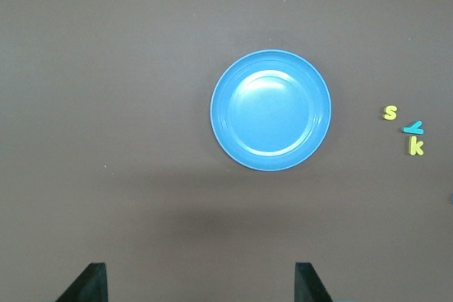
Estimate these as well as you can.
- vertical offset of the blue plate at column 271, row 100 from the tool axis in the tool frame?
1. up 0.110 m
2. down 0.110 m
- 1
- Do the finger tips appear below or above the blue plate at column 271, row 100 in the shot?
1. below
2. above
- 1
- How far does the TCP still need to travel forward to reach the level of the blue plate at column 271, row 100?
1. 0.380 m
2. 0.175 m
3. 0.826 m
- 1
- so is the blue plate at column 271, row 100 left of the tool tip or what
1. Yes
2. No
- 2
